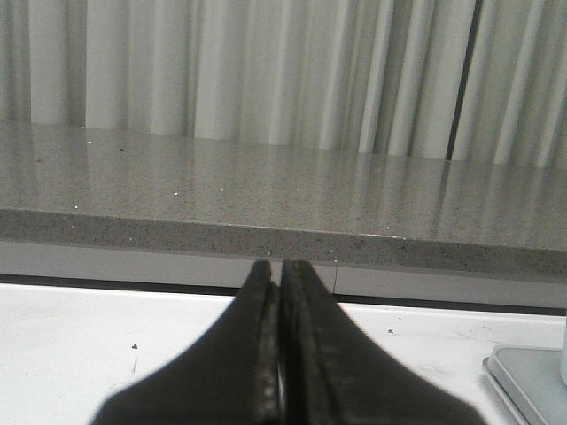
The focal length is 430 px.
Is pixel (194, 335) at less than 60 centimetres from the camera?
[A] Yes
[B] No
[A] Yes
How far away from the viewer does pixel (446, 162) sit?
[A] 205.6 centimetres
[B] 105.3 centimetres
[B] 105.3 centimetres
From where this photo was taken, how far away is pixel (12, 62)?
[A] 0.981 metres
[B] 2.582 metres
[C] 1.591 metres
[A] 0.981 metres
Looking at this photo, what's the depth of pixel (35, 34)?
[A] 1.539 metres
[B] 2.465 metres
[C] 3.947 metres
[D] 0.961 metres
[D] 0.961 metres
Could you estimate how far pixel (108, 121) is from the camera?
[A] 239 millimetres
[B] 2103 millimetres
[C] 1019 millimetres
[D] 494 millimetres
[C] 1019 millimetres
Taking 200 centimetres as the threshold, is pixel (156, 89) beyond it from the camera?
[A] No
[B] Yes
[A] No
